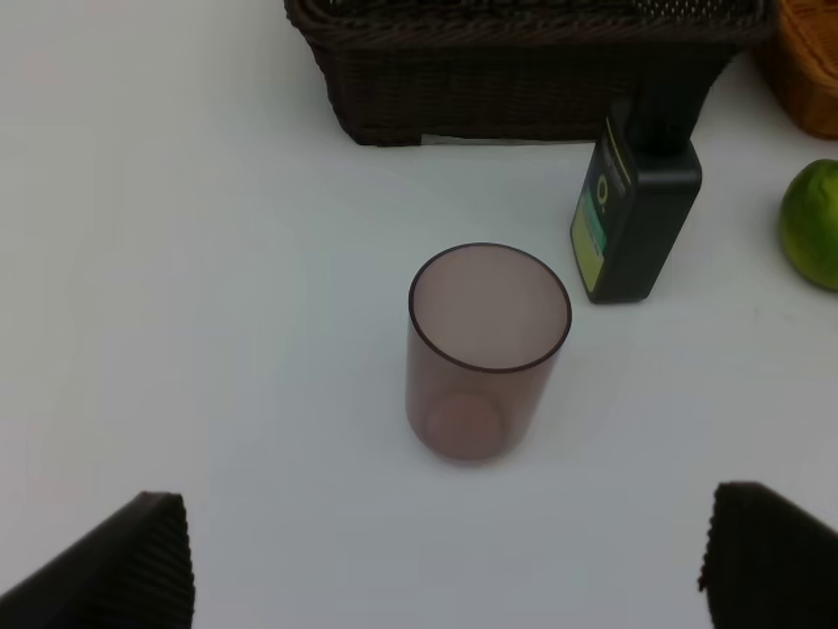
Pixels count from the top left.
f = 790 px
[request] Between the lime @ column 809, row 202 and the image centre, which has the smaller pixel x-coordinate, the object or the centre?
A. the object
B. the centre
[reply] B
[request] To pan the camera from the translucent mauve plastic cup @ column 490, row 308 toward the lime @ column 809, row 202, which way should it turn, right or left?
A. left
B. right
[reply] B
